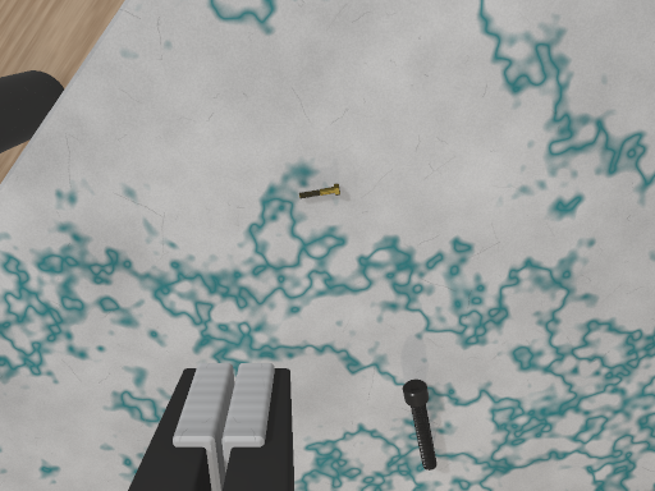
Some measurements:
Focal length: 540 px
<question>Estimate the camera's range to the point at 86,137. Measure in inches. No need to be exact. Spell it out.</question>
<answer>Nine inches.</answer>
<question>Estimate the camera's range to the point at 618,485. Measure in inches. No need to be exact. Spell it out.</question>
<answer>Twelve inches.</answer>
<question>Estimate the camera's range to the bolt at 321,192. Measure in inches. No need to be exact. Spell it out.</question>
<answer>Nine inches.</answer>
